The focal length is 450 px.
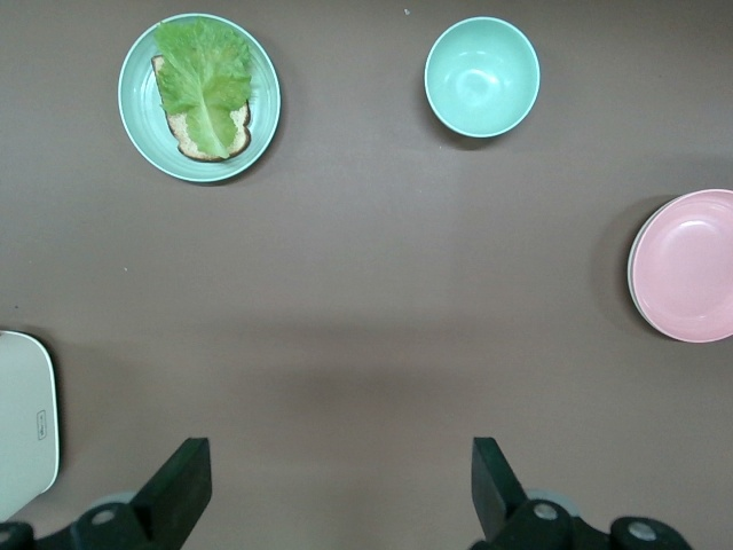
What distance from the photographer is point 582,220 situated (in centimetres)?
58.3

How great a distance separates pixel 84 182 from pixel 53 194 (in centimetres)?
4.5

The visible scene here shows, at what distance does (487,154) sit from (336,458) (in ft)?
1.518

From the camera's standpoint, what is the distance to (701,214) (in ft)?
1.872

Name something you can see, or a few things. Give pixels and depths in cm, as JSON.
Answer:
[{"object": "beige plate", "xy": [632, 288], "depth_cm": 57.2}, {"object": "pink plate", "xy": [687, 267], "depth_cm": 58.0}]

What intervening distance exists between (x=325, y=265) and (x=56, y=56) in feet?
1.419

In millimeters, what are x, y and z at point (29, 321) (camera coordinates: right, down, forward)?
(-467, 57, 603)

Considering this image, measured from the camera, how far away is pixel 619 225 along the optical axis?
1.913 feet

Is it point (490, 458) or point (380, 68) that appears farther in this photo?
point (380, 68)

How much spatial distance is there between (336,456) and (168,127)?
492mm

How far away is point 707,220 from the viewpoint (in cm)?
57.3

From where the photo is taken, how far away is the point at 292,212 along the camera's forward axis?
583 mm

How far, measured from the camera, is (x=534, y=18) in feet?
1.820

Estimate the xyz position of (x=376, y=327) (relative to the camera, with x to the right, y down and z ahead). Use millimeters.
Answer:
(8, 64, 599)

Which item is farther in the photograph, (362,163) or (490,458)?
(362,163)

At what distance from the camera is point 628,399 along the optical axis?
61.2cm

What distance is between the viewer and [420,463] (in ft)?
2.042

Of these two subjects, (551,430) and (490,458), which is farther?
(551,430)
